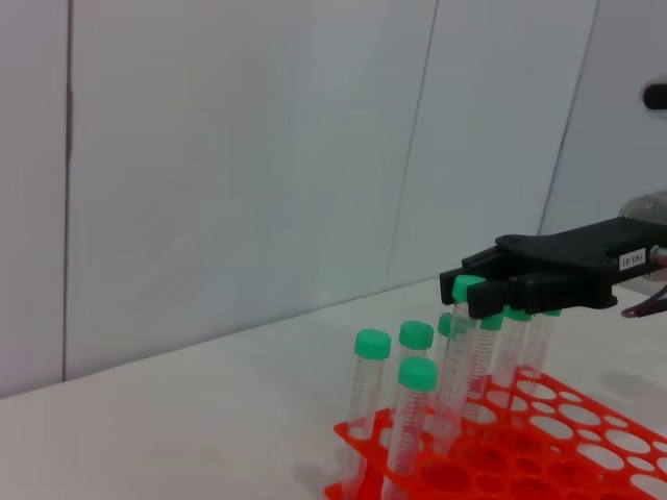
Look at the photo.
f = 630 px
camera range to the tube at (459, 344): 39.8 centimeters
est. distance the rack at (542, 438) to the tube at (459, 344): 9.4 centimeters
the point at (241, 216) z-depth: 58.3 centimeters
